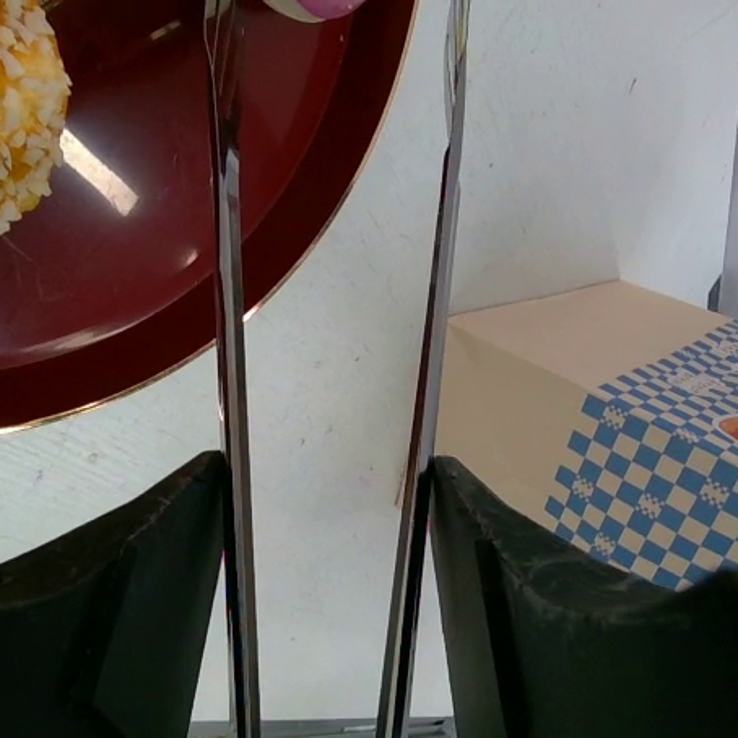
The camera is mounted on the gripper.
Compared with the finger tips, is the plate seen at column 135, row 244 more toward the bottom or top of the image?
top
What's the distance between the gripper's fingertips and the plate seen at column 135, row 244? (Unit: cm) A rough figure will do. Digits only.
13
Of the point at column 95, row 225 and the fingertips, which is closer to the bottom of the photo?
the fingertips
